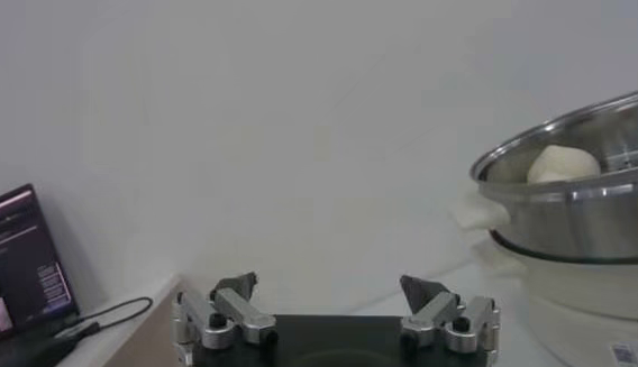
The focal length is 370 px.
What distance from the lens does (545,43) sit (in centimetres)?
62.6

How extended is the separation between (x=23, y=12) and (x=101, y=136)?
243 mm

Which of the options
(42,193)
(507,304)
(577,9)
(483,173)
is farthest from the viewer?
(42,193)

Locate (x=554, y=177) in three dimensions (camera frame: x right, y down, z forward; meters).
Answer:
(0.279, -0.007, 0.438)

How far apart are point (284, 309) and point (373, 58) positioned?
47.9 cm

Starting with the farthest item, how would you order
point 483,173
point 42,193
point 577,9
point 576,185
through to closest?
point 42,193
point 577,9
point 483,173
point 576,185

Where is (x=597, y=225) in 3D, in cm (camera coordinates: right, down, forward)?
(22.1, 3.3, 29.3)

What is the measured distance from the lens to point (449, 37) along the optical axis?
63.0 cm

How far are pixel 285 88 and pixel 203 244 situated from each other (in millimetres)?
319

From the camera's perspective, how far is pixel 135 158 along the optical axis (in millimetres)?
659

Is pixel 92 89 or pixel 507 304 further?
pixel 92 89

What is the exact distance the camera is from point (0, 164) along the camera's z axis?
658mm

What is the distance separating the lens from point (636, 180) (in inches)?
10.54

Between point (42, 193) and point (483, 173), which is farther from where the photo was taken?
point (42, 193)

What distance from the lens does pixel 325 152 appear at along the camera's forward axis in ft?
2.153

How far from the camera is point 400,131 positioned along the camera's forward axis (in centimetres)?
65.0

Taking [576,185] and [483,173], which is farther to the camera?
[483,173]

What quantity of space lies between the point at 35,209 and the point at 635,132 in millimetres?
910

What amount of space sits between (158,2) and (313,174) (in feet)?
1.299

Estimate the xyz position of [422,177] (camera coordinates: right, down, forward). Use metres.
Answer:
(0.185, -0.010, 0.660)

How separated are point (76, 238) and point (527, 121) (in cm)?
84.0

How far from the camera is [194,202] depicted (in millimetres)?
668

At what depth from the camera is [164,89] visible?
25.40 inches
